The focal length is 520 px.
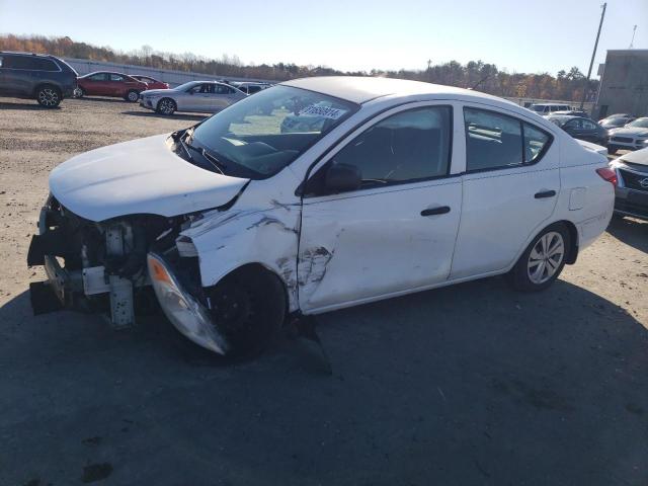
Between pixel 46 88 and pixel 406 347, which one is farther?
pixel 46 88

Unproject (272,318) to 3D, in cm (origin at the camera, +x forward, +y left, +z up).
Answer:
(335, 33, -49)

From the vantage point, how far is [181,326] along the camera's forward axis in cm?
306

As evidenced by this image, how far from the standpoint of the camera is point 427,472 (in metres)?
2.62

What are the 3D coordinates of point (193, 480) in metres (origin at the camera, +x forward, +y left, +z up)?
(2.42, 0.61, -1.11)

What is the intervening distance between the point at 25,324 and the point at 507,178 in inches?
149

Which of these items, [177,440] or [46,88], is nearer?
[177,440]

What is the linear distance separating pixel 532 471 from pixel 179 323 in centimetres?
209

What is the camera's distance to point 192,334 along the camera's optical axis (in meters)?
3.04

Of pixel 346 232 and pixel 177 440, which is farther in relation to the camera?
pixel 346 232

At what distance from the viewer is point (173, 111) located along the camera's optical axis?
21656mm

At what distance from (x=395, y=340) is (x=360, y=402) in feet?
2.81

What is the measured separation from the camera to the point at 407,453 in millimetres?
2738

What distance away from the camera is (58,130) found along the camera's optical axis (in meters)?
12.9

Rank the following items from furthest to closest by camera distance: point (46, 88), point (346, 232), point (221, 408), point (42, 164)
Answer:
point (46, 88)
point (42, 164)
point (346, 232)
point (221, 408)

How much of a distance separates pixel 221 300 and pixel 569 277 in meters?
4.03

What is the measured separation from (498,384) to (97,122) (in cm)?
1528

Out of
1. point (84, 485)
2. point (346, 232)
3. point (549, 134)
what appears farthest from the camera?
point (549, 134)

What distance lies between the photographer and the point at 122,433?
2676 millimetres

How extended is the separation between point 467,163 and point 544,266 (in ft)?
5.15

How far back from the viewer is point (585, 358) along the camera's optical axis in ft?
12.8

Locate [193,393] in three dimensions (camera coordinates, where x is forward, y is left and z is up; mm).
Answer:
(3045, 764, -883)

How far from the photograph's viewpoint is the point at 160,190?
3113mm
